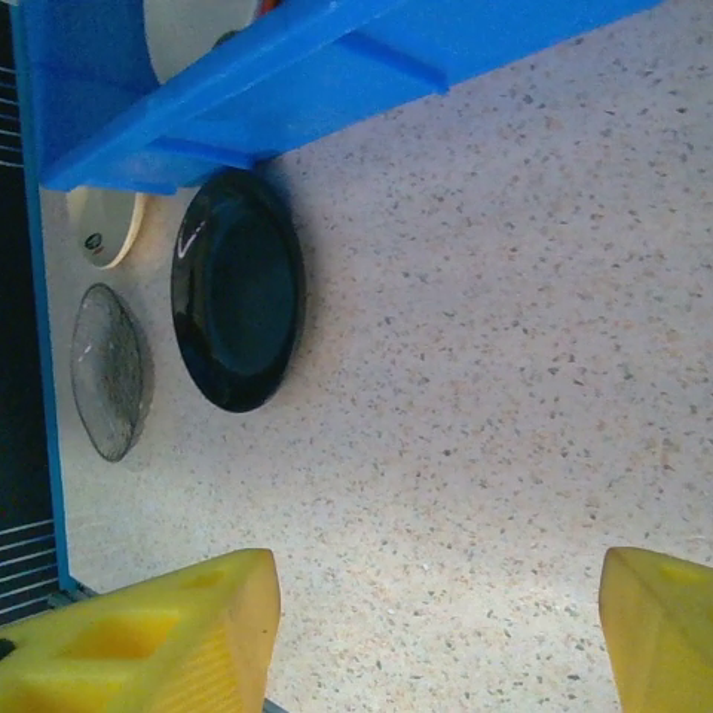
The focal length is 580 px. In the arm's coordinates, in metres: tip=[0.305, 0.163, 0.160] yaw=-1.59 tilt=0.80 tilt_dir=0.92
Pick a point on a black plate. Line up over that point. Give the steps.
Black plate: pixel (238, 274)
Going straight down, the gripper lands at: (704, 449)
Error right in the picture ≈ -0.282 m
Error up in the picture ≈ 0.087 m
Picture right, in the arm's axes = (cos(yaw), sin(yaw)) = (cos(-1.59), sin(-1.59)) = (-0.019, -1.000)
Picture up, in the arm's axes = (-sin(yaw), cos(yaw)) = (1.000, -0.019)
Move = error right × picture right + error up × picture up = -0.282 × (-0.019, -1.000) + 0.087 × (1.000, -0.019) = (0.092, 0.280) m
Goal = tip + move = (0.305, 0.163) + (0.092, 0.280) = (0.397, 0.443) m
Length of the move = √(0.092² + 0.280²) = 0.295 m
Already lined up (within 0.02 m)? 0.295 ≥ 0.02, so no
